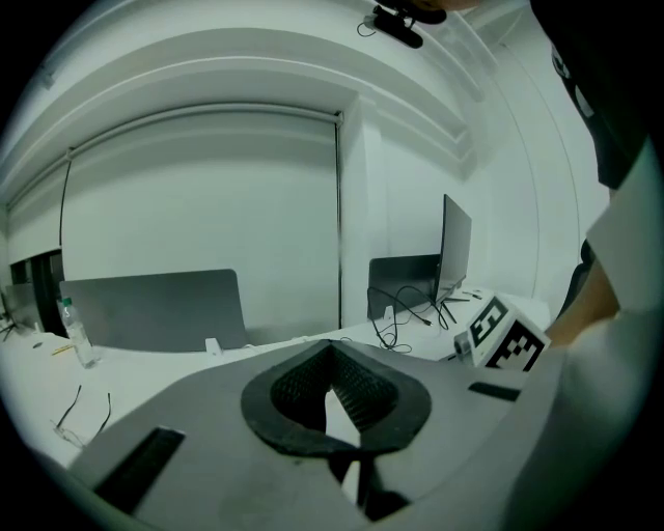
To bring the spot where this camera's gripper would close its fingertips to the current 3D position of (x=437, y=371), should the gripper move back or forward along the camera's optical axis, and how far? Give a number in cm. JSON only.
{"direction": "back", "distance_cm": 5.9}

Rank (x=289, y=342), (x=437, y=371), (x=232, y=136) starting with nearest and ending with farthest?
(x=437, y=371) → (x=289, y=342) → (x=232, y=136)

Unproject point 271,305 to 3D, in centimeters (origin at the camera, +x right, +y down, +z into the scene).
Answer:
(-27.6, 19.6, 69.1)

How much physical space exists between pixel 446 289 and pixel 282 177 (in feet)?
2.763

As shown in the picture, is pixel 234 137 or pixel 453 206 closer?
pixel 453 206

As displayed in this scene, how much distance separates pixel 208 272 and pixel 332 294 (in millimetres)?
583

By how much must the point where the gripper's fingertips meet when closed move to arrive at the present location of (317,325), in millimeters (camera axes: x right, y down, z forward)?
(-73, 274, 685)

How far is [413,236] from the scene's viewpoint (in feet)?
2.389

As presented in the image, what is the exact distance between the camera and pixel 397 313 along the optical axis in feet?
2.070

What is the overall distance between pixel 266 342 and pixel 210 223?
61.2cm

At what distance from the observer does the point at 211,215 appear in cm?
54.9

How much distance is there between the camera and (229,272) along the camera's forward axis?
371mm

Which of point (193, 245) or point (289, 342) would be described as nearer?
point (289, 342)

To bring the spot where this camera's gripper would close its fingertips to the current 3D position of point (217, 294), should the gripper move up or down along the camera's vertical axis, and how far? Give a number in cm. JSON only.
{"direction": "down", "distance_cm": 2.8}

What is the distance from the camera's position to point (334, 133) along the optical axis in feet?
2.319

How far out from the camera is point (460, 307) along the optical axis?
0.630 metres

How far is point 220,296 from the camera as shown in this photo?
366mm

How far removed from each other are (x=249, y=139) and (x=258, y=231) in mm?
446

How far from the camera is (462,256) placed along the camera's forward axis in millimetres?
642

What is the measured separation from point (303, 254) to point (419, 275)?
0.548 metres

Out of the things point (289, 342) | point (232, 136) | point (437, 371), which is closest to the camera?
point (437, 371)

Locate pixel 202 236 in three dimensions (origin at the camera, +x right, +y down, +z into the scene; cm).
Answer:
(-53.6, -11.3, 54.6)

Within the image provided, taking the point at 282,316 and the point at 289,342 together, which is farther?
the point at 282,316

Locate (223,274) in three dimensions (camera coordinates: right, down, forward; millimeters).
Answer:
(-281, 28, 365)

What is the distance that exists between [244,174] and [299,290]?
59.0cm

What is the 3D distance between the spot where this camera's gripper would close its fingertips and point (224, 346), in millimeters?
462

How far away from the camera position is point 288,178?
65.5 centimetres
